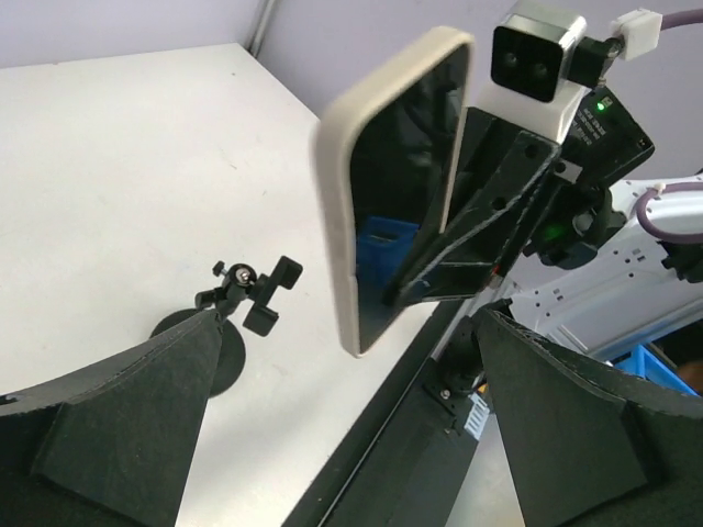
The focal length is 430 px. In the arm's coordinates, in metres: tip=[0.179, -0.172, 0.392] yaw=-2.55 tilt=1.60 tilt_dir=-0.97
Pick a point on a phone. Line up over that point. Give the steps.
Phone: at (389, 136)
Going straight down, the gripper lands at: (154, 519)
Gap right in the image ~ -0.014 m (measured parallel to the ground, though from here the point appears right of the landing spot)
Gap up in the image ~ 0.033 m
Image right, in the arm's axes = (cos(yaw), sin(yaw)) = (cos(-2.55), sin(-2.55)) = (-0.830, -0.558)
Image up, in the arm's axes = (-sin(yaw), cos(yaw)) = (0.558, -0.830)
Move = gap right * image right + gap up * image up = -0.014 * (-0.830, -0.558) + 0.033 * (0.558, -0.830) = (0.030, -0.020) m
Target = tip + move = (0.179, -0.172) + (0.030, -0.020) = (0.209, -0.192) m
Length of the move = sqrt(0.030**2 + (-0.020)**2) = 0.036 m
Lined up before moving (within 0.02 m)? 0.036 >= 0.02, so no
